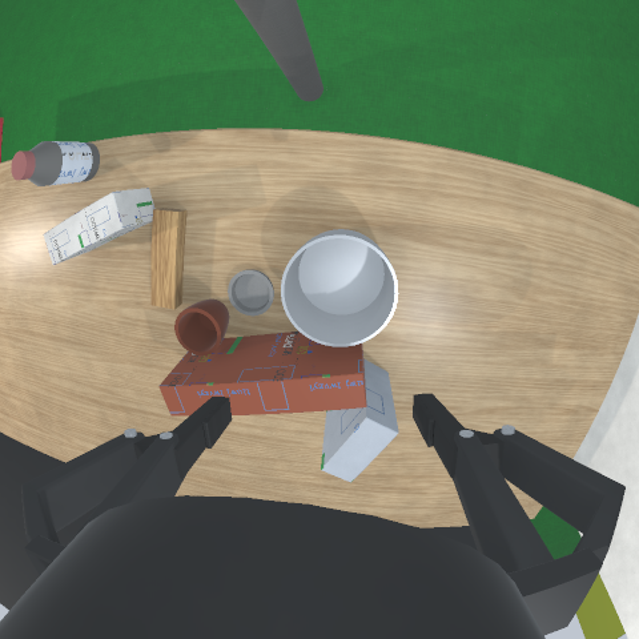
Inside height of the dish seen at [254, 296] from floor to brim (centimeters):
0.9 centimeters
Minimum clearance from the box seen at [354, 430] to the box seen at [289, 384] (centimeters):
0.6 centimeters
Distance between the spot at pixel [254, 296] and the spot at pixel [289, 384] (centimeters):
12.6 centimeters
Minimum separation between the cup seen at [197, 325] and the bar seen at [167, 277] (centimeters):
1.7 centimeters
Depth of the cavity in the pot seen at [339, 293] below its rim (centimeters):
6.5 centimeters
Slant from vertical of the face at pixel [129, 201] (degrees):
0°
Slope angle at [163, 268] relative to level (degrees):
0°
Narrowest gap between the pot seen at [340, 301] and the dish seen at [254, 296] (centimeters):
2.6 centimeters
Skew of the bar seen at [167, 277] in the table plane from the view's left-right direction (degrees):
81°
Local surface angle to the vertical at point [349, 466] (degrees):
90°
